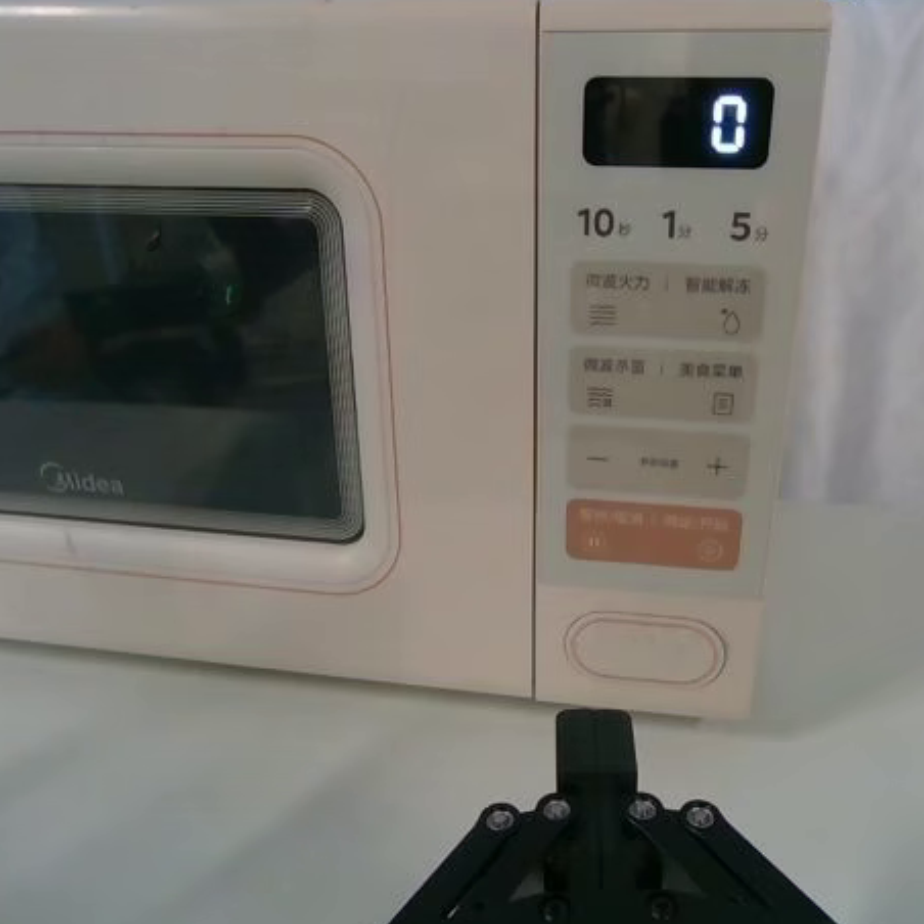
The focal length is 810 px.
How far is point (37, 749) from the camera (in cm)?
29.6
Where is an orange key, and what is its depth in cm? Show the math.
Position in the image: (655, 536)
Endpoints: (567, 529), (739, 540)
Size in pixels = √((739 - 567)² + (540 - 529)²) = 172 px
Real size ≈ 5.8 cm
Distance from the camera = focal length · real size / size in pixels = 810 · 5.8 / 172 = 27.3 cm
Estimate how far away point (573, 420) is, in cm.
26.3
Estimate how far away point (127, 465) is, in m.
0.303
